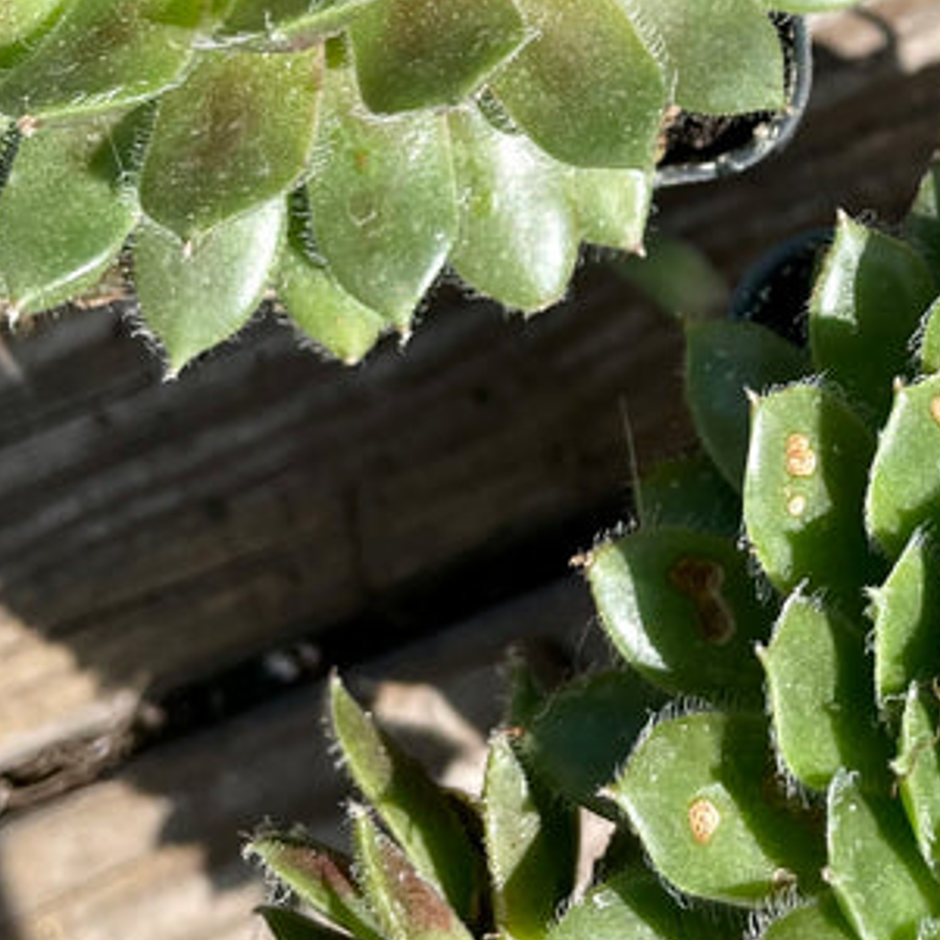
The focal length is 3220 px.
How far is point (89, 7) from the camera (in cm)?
23.6
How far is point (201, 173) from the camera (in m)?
0.231
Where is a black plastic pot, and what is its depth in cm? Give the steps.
Position in the image: (741, 132)
Edges: (663, 185), (810, 60)
Apparent size = √((810 - 663)² + (185 - 60)²) = 193 px
True size ≈ 1.7 cm
Depth = focal length × true size / apparent size = 3220 × 1.7 / 193 = 28.4 cm
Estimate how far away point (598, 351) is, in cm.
30.8
